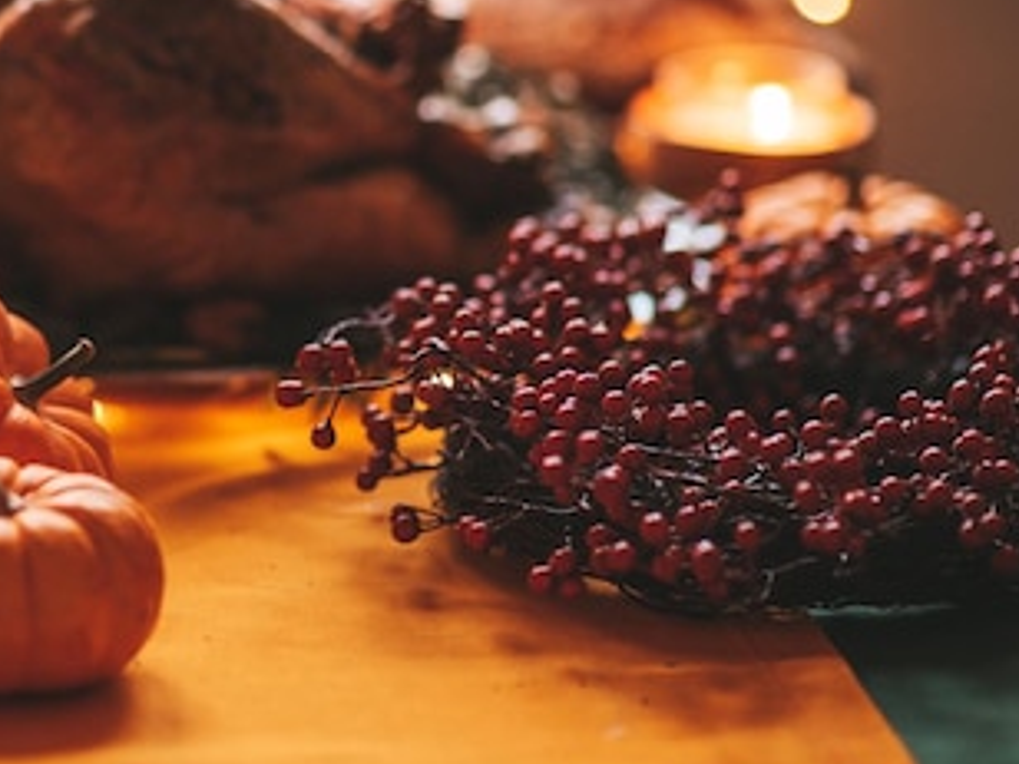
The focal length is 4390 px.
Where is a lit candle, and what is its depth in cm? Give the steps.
Location: (742, 117)
Edges: (620, 130), (868, 104)
Size in the image = sqrt((868 - 620)**2 + (130 - 104)**2) = 249 px
Real size ~ 10.1 cm
Depth = focal length * real size / size in the image = 4390 * 10.1 / 249 = 178.1 cm
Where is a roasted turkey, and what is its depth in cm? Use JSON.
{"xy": [74, 114], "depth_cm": 155.1}
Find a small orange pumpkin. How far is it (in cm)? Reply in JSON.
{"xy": [1, 577], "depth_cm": 130.2}
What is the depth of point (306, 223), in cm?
157.5
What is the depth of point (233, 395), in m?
1.53
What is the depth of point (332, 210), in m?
1.58
